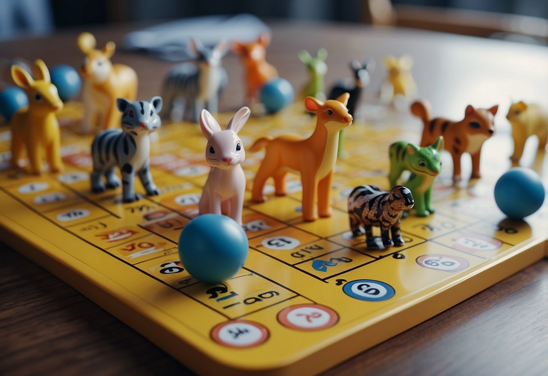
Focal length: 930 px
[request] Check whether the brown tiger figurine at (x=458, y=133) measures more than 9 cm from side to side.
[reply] no
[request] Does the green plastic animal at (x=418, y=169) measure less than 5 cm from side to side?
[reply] yes
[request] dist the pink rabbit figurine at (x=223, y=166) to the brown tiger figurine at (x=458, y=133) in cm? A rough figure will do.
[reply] 12
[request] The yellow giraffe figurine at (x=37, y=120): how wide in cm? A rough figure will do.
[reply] 2
